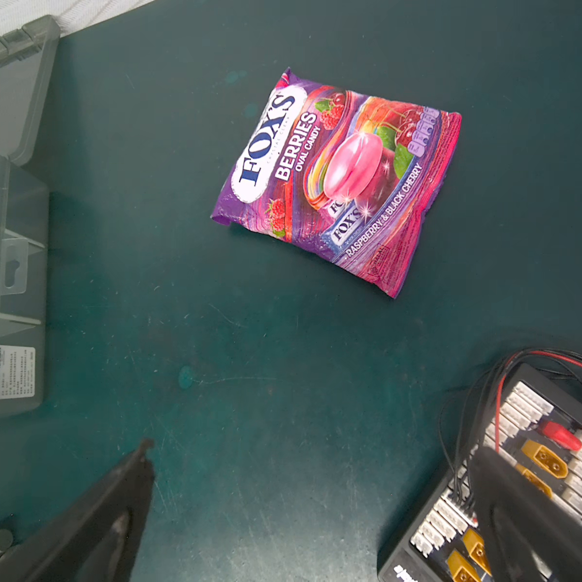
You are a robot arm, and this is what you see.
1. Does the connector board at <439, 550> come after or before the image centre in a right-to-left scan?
before
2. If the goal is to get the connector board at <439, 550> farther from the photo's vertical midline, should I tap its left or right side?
left
